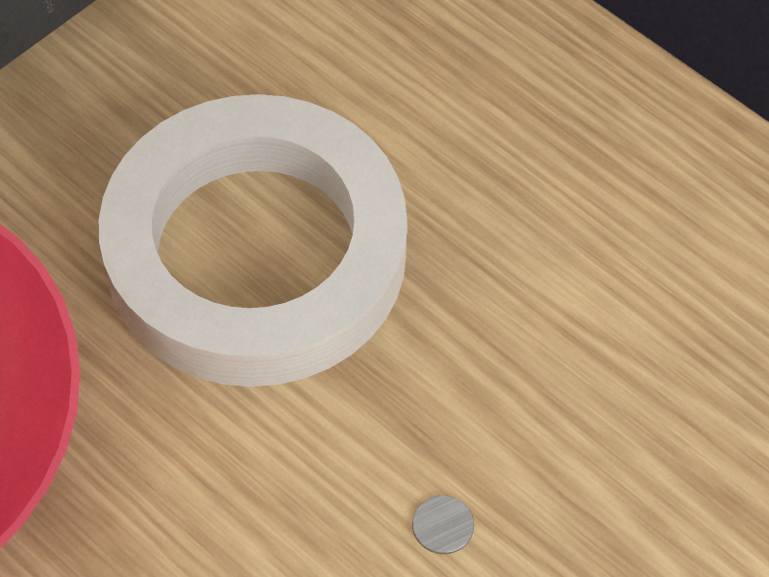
What's the depth of the coin at (443, 524) in this frame, in mm?
681 mm or so.
What's the distance to the spot at pixel (318, 140) from the camera position, in mm?
Approximately 737 mm.
How far back from the lens is the spot at pixel (179, 338), in mm?
Roughly 693 mm from the viewpoint.
distance the coin at (443, 524) and the spot at pixel (67, 98)
(Unit: mm)
approx 239 mm
